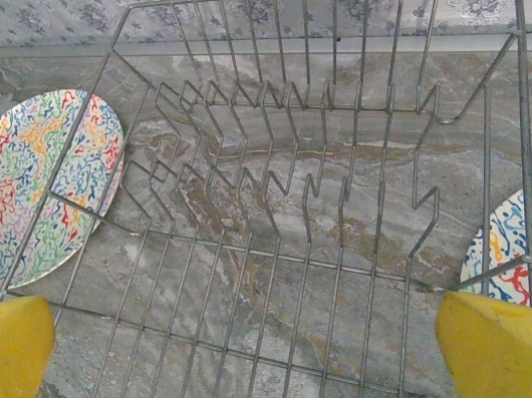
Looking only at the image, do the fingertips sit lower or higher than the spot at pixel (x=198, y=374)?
higher

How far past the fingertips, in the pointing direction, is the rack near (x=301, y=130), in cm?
30.5

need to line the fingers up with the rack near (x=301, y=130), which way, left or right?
right

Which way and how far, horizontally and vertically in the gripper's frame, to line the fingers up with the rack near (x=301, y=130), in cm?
6.1 to the right and 6.6 down

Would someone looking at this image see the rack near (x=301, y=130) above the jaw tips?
yes

